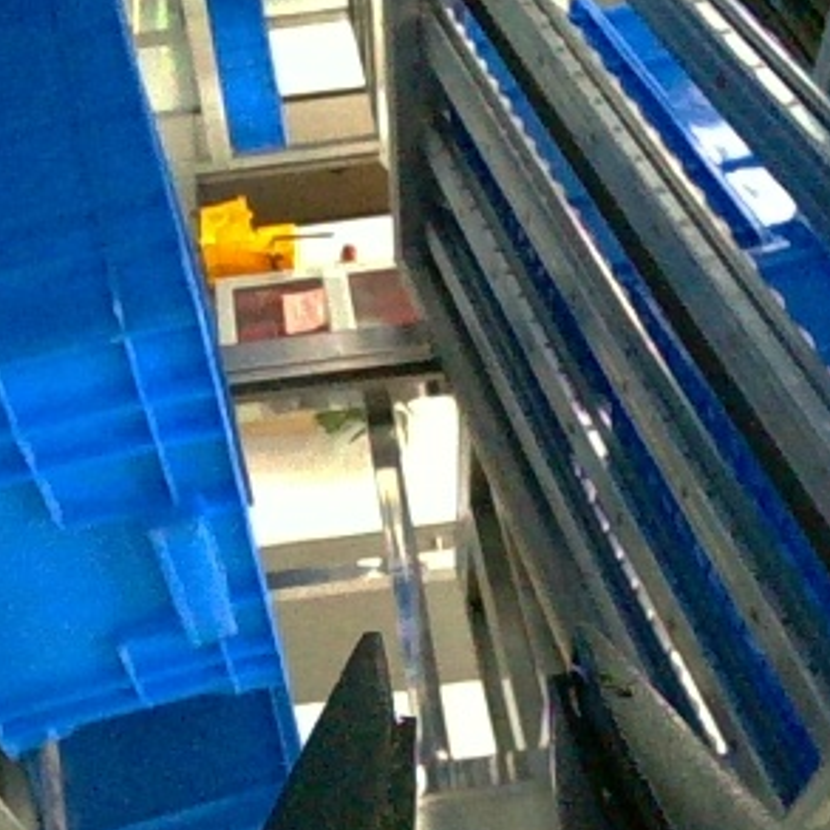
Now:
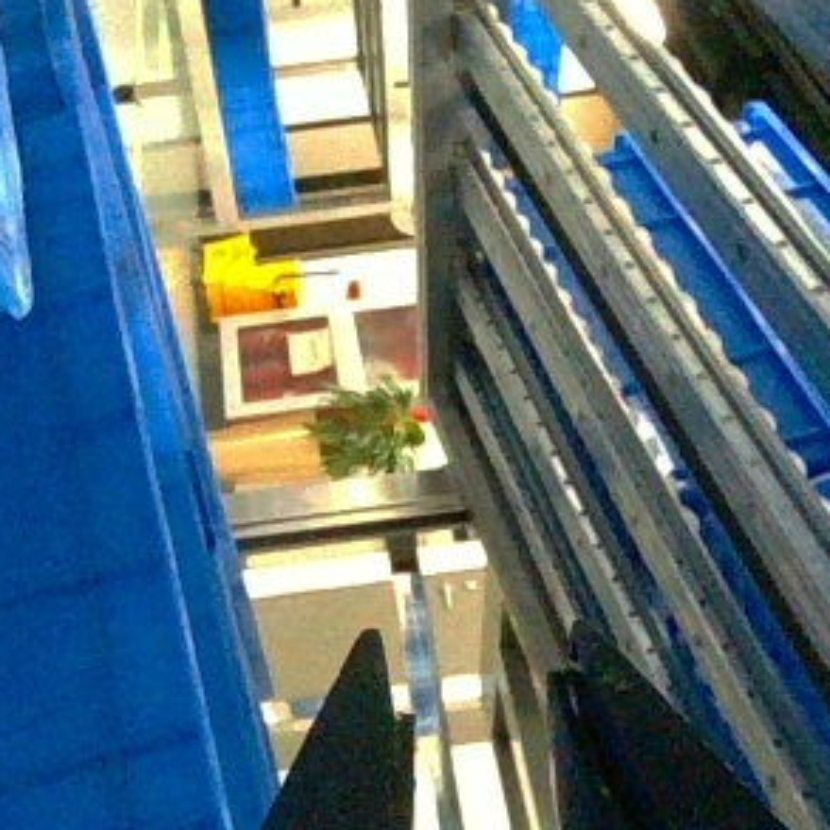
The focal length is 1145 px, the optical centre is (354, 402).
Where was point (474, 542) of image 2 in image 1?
[446, 396]
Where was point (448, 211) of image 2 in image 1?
[416, 65]
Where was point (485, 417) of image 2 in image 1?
[455, 270]
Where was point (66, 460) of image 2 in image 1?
[68, 47]
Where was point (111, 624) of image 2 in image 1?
[104, 140]
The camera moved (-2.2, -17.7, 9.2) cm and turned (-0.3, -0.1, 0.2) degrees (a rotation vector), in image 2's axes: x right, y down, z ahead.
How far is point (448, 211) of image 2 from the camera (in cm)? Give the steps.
In image 1: (416, 65)
Lens distortion: small
With the camera's turn undone = (416, 65) rotated by (0.3, 0.1, -0.2) degrees = (417, 58)
Disparity in y = 58 - 211 = -153 px
Pixels from centre = 58 - 402 = -344 px
Depth = (focal length · move down - pixels from centre · move ahead) / disparity = (1145 · (-17.7) - (-344) · 9.2) / (-153) = (-20266.5 - (-3164.8)) / (-153) = -17101.7 / (-153) = 111.8 cm
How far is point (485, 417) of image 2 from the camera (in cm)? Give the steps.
In image 1: (455, 270)
Lens distortion: small
With the camera's turn undone = (455, 270) rotated by (0.3, 0.1, -0.2) degrees = (457, 264)
Disparity in y = 264 - 417 = -153 px
Pixels from centre = 264 - 402 = -138 px
Depth = (focal length · move down - pixels from centre · move ahead) / disparity = (1145 · (-17.7) - (-138) · 9.2) / (-153) = (-20266.5 - (-1269.6)) / (-153) = -18996.9 / (-153) = 124.2 cm
